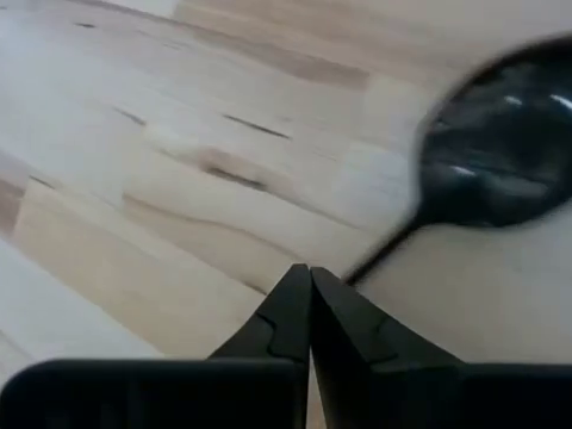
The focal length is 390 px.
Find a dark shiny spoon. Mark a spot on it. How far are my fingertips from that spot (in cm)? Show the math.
Where the fingertips would meet: at (311, 282), depth ≈ 10.9 cm
Dark shiny spoon: at (529, 131), depth ≈ 10.8 cm
Forward = object depth - fingertip depth = 10.8 - 10.9 = -0.1 cm
Right of the fingertips ≈ 6.2 cm
Down from the fingertips ≈ -4.2 cm
Total distance = √(forward² + right² + down²) = √((-0.1)² + 6.2² + (-4.2)²) = 7.5 cm
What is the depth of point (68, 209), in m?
0.19
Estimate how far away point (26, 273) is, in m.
0.20
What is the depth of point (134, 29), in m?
0.17
